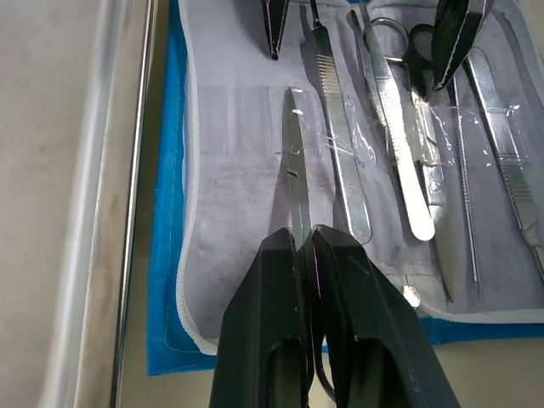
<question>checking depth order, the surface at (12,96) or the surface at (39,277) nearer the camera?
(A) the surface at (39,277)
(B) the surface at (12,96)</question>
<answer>(A)</answer>
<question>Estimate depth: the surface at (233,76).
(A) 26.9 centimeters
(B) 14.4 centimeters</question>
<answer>(B)</answer>
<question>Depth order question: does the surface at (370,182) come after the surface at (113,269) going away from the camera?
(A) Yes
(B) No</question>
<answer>(A)</answer>
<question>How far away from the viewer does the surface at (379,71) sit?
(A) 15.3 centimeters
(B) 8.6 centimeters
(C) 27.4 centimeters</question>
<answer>(A)</answer>
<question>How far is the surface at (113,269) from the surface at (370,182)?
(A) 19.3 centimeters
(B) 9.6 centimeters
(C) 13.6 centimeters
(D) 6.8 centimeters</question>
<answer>(B)</answer>
